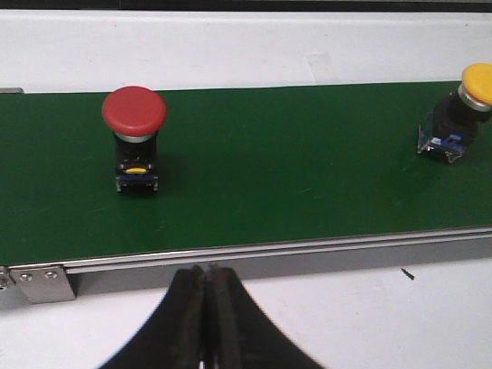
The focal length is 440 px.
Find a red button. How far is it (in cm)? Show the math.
Position in the image: (134, 110)
Edges: (102, 111), (166, 111)
Span in pixels = 166 - 102 = 64 px
Physical span ≈ 3.8 cm
Depth = focal length · physical span / span in pixels = 440 · 3.8 / 64 = 26.1 cm
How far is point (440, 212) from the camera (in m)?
0.338
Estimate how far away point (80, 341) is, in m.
0.333
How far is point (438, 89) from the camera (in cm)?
40.8
